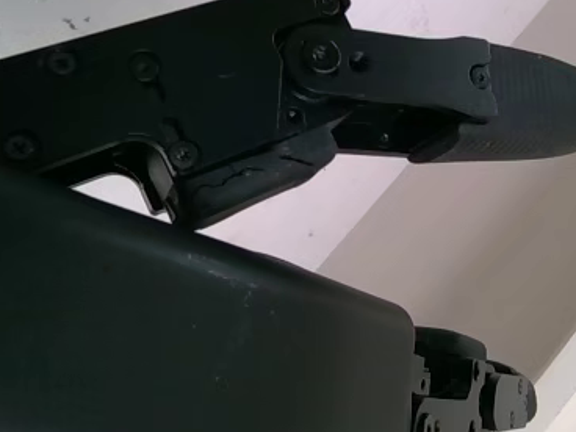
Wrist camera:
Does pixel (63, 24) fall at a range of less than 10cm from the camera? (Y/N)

N.

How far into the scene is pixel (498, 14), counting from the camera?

About 58.7cm.

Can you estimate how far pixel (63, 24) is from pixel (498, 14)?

About 46.1cm.

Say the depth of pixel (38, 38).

About 26.2cm.

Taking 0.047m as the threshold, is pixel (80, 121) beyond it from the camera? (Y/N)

Y.

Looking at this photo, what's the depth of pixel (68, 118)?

About 7.5cm.

